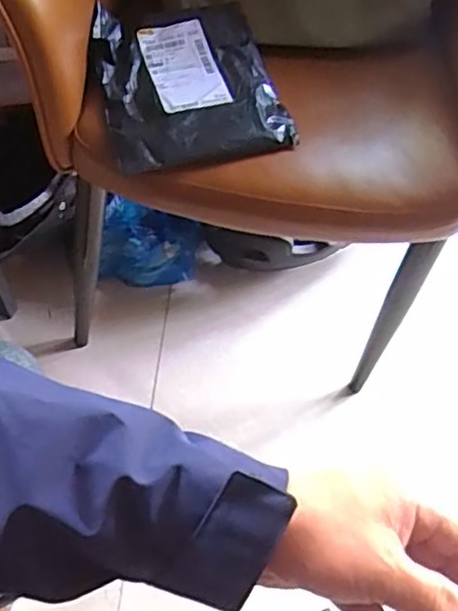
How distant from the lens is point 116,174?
63.7cm

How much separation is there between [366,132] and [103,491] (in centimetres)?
53.0

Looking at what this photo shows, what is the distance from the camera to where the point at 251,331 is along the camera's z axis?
1.052m

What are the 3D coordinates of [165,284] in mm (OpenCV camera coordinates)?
(-106, -36, 1061)

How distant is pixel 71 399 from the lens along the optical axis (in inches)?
12.75

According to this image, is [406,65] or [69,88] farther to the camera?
[406,65]

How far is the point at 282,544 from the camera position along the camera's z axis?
0.318 meters

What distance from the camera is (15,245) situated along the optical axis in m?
0.954

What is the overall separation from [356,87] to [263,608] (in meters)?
0.625

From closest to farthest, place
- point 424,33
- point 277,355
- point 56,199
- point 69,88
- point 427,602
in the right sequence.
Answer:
1. point 427,602
2. point 69,88
3. point 424,33
4. point 56,199
5. point 277,355

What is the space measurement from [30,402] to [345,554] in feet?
0.552

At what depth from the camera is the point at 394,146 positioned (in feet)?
2.331

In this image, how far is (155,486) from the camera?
0.316m

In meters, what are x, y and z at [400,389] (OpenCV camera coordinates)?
(0.262, 0.129, 1.026)

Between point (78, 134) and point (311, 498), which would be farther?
point (78, 134)

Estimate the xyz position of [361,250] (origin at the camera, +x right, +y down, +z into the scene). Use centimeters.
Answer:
(22.1, -9.4, 110.5)

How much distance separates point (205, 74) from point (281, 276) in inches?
18.71

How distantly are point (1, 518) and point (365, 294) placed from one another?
0.858 m

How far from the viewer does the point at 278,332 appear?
3.474 ft

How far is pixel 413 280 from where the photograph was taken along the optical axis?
0.810 meters

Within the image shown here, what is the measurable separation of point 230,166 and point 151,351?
451mm

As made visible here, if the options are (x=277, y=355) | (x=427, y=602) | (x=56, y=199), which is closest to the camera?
(x=427, y=602)

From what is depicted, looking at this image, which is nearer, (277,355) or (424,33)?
(424,33)
